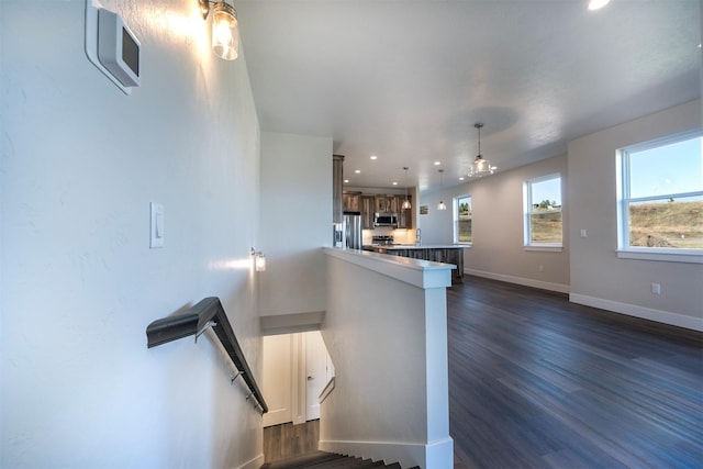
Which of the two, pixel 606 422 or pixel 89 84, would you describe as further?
pixel 606 422

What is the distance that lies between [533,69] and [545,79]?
10.7 inches

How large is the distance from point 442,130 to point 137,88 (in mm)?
3863

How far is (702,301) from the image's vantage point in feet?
10.1

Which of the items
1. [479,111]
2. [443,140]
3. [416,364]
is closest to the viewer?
[416,364]

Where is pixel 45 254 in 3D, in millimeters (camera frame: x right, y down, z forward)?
(-450, 29, 411)

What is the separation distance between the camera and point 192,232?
1056 mm

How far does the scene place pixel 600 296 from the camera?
4.16m

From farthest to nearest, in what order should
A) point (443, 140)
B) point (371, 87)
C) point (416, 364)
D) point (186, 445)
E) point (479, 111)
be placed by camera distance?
point (443, 140) → point (479, 111) → point (371, 87) → point (416, 364) → point (186, 445)

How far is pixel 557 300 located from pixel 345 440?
408 centimetres

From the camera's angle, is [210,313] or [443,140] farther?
[443,140]

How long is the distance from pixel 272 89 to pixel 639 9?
2849mm

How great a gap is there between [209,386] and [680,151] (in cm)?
542

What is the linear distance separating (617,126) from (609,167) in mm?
544

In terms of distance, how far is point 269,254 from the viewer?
12.7ft

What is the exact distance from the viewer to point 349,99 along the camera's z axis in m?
2.98

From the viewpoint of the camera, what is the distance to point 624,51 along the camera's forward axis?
2.25m

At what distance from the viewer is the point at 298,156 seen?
4.01 metres

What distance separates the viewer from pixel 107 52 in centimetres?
52

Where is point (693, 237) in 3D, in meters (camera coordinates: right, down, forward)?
(4.04, 0.04, 3.30)

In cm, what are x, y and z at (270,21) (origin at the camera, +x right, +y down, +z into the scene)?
(-56, -147, 192)

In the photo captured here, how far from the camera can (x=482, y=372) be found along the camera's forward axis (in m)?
2.32
